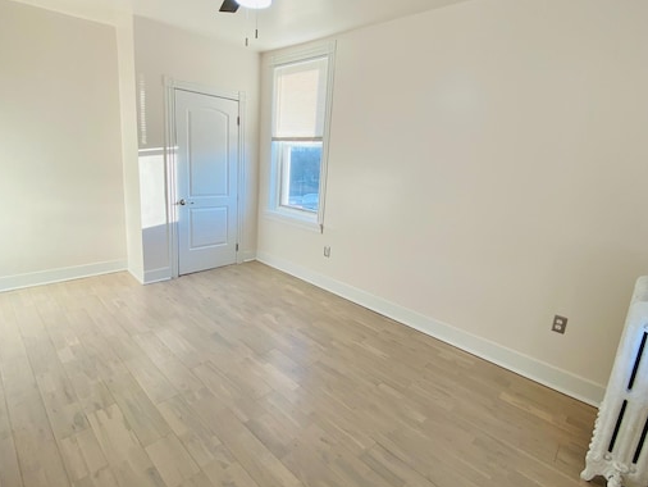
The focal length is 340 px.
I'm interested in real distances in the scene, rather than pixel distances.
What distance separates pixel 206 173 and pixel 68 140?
4.40 feet

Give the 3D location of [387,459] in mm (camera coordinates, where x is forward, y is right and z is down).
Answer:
(1788, 311, 1062)

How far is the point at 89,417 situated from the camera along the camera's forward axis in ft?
6.14

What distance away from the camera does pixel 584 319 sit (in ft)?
7.48

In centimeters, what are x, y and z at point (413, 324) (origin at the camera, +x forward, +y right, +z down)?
(311, 78, 70)

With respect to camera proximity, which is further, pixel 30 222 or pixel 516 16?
pixel 30 222

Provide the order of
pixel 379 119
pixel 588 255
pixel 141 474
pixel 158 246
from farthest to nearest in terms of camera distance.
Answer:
pixel 158 246
pixel 379 119
pixel 588 255
pixel 141 474

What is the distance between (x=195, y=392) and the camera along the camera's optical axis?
2115mm

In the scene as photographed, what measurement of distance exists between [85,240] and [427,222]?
138 inches

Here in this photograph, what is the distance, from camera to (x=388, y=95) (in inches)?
116

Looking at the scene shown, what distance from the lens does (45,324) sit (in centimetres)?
271

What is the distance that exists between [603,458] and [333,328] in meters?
1.79

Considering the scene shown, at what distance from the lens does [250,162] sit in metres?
4.21

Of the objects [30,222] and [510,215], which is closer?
[510,215]

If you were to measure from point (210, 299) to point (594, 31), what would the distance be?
138 inches

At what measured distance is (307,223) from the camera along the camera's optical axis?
386 cm

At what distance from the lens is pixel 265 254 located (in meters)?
4.49

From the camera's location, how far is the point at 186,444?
5.80 ft

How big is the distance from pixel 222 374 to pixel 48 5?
349 cm

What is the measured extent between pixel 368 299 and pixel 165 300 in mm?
1941

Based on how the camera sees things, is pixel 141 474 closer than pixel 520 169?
Yes

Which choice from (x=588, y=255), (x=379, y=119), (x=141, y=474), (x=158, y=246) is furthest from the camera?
(x=158, y=246)

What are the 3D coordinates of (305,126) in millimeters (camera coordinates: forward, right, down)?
(3725, -209, -1305)
